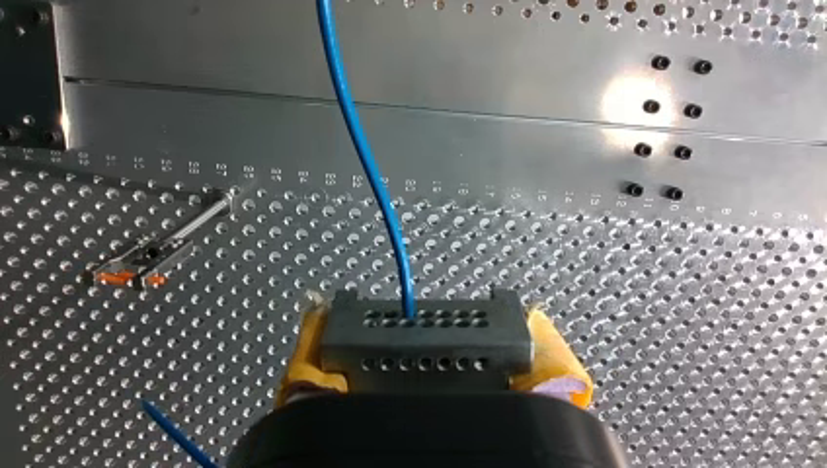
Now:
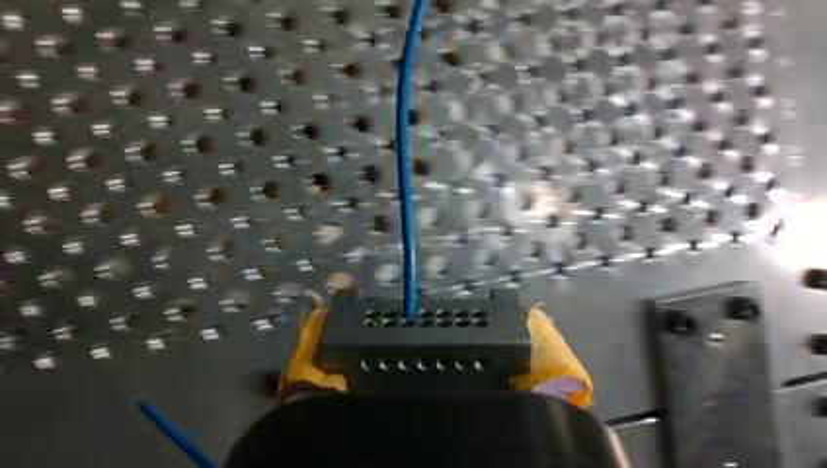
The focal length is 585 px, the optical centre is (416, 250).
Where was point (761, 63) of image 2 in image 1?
out of view
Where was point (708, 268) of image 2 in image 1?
out of view
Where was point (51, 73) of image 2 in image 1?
out of view
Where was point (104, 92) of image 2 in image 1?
out of view
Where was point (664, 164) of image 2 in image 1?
out of view
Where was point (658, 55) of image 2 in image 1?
out of view
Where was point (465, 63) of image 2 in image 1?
out of view
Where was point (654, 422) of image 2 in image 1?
out of view
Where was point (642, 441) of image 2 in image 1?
out of view
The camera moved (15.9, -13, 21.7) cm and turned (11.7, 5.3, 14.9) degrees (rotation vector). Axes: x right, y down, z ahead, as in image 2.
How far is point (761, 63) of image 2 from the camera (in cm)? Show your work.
Match in image 1: out of view, so can't triangulate
Estimated depth: about 24.9 cm
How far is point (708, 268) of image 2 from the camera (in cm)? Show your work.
Match in image 1: out of view, so can't triangulate
Estimated depth: about 25.4 cm
